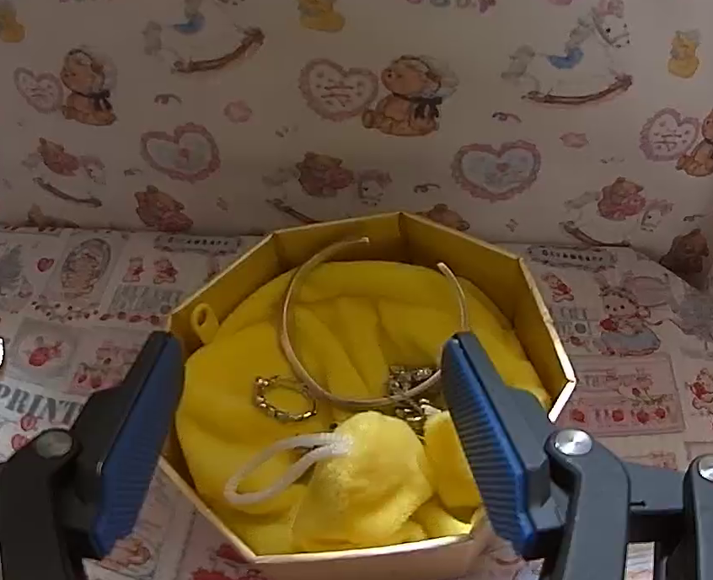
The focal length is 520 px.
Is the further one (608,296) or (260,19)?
(608,296)

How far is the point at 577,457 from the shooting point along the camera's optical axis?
0.076 meters

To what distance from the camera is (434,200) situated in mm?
215

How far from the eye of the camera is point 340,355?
0.580ft

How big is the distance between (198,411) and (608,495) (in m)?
0.116

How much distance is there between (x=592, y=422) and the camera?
0.553 ft

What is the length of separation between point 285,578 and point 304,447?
0.126ft

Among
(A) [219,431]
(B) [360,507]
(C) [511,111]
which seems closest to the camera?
(B) [360,507]

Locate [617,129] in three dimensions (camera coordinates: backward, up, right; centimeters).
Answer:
(-17.1, 5.6, 10.0)

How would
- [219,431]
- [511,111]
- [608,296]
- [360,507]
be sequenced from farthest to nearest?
[608,296] > [511,111] > [219,431] > [360,507]

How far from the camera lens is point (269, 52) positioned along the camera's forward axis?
0.544 ft

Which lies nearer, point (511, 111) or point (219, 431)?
point (219, 431)

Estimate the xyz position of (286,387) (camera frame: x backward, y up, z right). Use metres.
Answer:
(-0.166, -0.032, -0.022)

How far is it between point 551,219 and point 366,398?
0.117m

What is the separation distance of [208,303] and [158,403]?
0.277ft

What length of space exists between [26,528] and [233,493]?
0.074 metres

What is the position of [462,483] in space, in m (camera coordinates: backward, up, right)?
(-0.127, -0.051, 0.028)

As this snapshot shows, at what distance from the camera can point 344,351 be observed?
0.583 feet

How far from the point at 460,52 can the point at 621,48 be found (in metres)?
0.057

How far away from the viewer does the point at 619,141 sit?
0.176 metres

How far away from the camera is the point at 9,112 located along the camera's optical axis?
192 mm

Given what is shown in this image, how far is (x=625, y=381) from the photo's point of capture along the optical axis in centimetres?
17.9

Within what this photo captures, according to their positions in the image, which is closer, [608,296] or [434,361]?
[434,361]
